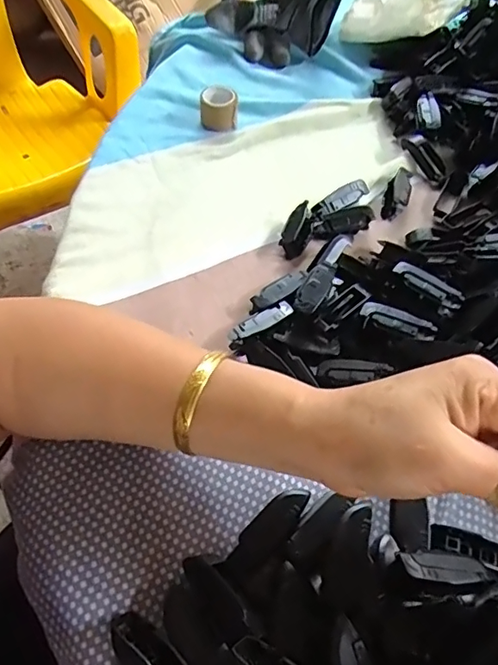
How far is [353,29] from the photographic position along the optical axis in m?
0.564

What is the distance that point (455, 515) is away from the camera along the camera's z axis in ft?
0.983

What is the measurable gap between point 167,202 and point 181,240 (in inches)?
1.72

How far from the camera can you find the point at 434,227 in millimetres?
420

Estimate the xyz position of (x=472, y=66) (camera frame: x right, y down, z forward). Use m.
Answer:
(0.217, -0.258, 0.512)

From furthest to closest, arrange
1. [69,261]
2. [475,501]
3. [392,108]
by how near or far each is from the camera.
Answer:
1. [392,108]
2. [69,261]
3. [475,501]

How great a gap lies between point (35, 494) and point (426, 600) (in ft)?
0.712

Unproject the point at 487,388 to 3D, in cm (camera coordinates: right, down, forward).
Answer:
(9.1, 2.1, 19.9)

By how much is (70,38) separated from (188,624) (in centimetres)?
245.7

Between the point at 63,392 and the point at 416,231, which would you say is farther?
the point at 416,231

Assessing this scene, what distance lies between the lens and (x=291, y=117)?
492 mm

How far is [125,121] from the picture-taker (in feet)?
1.597

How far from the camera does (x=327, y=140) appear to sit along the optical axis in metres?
0.482

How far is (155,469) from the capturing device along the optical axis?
302 mm

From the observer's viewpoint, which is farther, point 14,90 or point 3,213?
point 14,90

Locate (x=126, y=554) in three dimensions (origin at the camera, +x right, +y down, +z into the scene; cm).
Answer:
(-6.6, 11.9, 27.7)

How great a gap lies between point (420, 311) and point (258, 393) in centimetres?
16.6

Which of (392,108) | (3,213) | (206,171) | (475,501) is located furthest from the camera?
(3,213)

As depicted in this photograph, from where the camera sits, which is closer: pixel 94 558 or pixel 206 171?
pixel 94 558

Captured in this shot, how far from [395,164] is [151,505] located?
34.9 cm

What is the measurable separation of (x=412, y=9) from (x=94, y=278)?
0.404 m

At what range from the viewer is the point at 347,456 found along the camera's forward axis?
0.201 m

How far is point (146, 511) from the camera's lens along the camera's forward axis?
289 millimetres
